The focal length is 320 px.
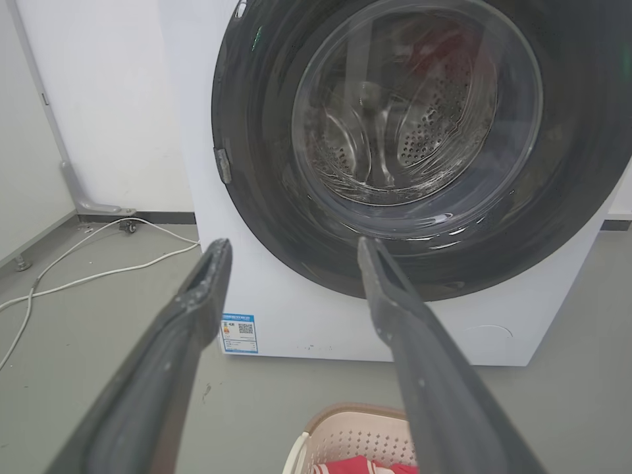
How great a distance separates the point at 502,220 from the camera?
44.5 centimetres

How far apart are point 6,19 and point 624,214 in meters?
2.02

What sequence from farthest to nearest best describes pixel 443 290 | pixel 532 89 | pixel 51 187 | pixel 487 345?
pixel 51 187
pixel 487 345
pixel 443 290
pixel 532 89

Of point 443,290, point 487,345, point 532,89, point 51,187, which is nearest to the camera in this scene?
point 532,89

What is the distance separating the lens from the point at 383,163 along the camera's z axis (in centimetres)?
49.0

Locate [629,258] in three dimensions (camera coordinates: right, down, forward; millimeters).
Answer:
(987, 68, 1008)

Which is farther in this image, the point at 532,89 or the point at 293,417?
the point at 293,417

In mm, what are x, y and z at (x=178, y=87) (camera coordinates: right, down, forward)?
(-174, -190, 390)

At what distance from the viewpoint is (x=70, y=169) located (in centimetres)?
104.7

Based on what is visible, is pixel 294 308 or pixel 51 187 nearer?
pixel 294 308

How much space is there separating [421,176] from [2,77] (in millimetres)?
1095

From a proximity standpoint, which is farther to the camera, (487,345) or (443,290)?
(487,345)

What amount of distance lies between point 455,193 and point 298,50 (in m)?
0.30

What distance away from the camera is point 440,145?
0.47m

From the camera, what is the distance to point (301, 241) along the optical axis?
1.551ft

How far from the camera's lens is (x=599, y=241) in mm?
1088

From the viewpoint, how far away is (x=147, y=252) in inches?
41.15

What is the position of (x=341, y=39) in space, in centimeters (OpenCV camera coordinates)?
(3.0, -23.1, 36.7)

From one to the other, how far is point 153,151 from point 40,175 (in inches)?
13.76

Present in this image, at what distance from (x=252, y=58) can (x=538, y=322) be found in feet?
2.10

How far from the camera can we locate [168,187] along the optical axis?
43.44 inches

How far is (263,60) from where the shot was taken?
0.35m

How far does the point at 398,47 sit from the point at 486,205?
241 mm
